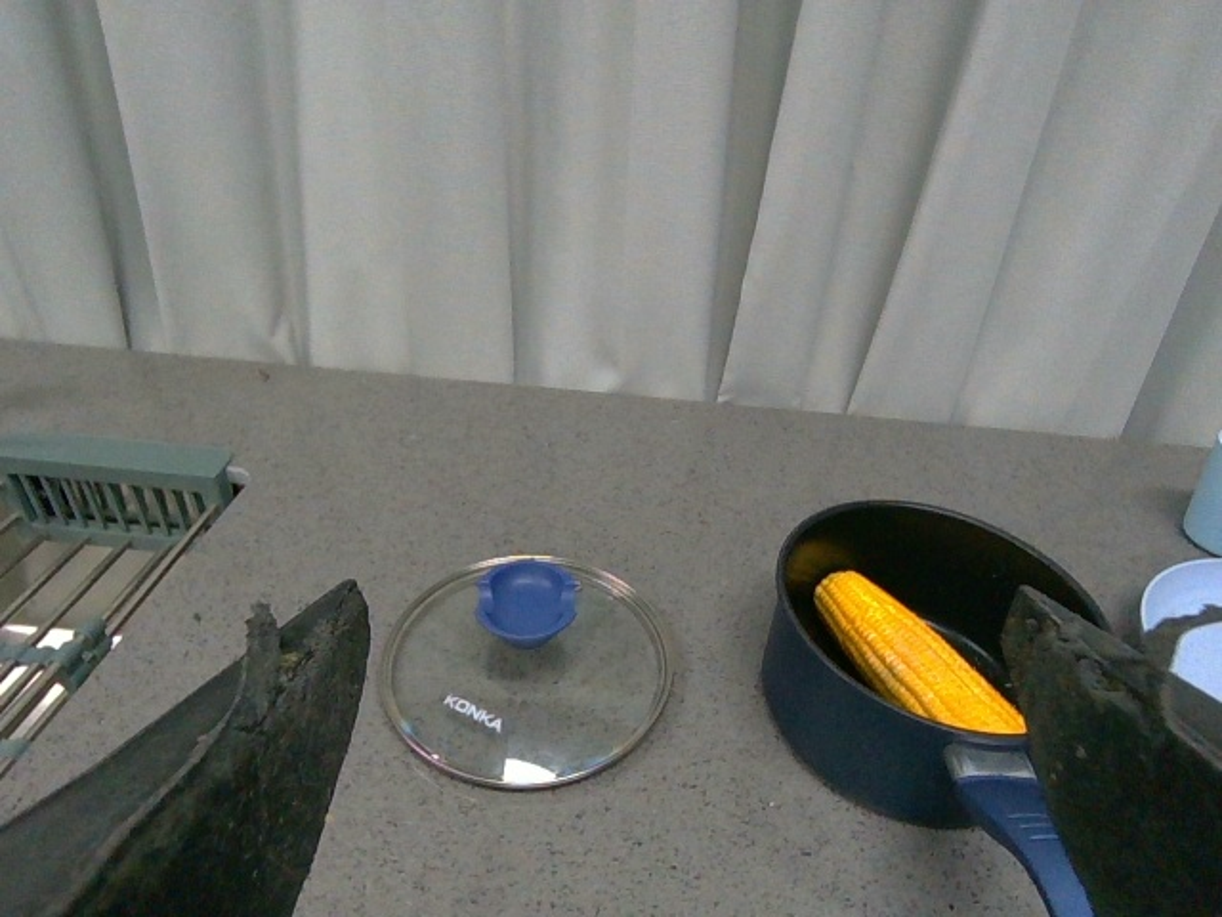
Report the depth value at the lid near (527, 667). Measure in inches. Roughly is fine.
18 inches
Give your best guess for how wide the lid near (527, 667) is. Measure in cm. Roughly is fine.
17 centimeters
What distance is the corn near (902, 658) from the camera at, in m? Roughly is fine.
0.39 meters
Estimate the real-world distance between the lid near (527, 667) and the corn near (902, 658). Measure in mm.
208 millimeters
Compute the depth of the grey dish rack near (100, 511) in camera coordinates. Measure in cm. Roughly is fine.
63 centimeters
